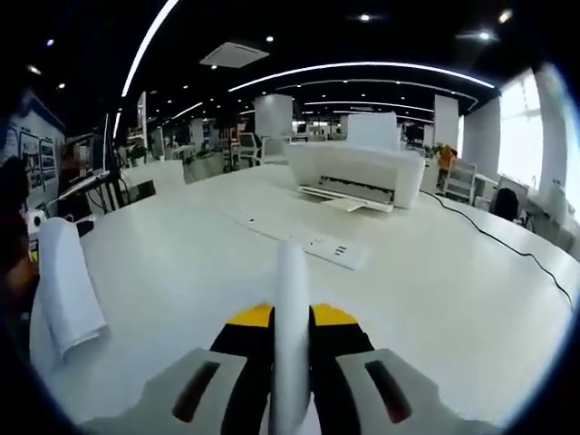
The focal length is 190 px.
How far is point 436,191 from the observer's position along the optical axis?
7.123ft

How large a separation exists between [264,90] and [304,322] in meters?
6.67

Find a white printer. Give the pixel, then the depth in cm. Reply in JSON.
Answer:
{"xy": [358, 176], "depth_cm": 52.9}

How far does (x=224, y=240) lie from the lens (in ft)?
1.09

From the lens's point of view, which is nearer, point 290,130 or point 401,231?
point 401,231

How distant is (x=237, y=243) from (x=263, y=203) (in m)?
0.19

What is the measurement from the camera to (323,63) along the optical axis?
9.971 ft

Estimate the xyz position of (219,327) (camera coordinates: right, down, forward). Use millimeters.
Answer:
(-76, 114, 169)

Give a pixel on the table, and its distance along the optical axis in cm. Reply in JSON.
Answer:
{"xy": [180, 263], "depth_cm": 26.5}

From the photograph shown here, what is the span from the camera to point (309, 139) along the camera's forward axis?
3443 millimetres

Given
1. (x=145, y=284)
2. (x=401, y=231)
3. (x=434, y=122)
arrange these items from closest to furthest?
1. (x=145, y=284)
2. (x=401, y=231)
3. (x=434, y=122)

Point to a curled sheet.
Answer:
(68, 290)

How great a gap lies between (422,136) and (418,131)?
0.20 meters

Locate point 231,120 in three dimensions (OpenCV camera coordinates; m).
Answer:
(-1.564, -2.610, 4.374)

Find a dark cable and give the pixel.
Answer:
[507,246]

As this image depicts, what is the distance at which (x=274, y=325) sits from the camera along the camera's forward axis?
0.09 metres

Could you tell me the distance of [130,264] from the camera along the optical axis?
0.805ft

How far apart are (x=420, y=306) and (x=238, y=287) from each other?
0.773ft

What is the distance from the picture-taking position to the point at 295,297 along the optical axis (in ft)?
0.35

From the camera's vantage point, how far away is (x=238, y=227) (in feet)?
1.26

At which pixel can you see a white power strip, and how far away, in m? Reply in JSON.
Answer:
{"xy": [331, 249], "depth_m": 0.306}

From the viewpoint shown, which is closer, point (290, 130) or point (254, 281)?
point (254, 281)

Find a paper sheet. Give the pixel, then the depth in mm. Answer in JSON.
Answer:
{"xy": [290, 299], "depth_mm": 105}
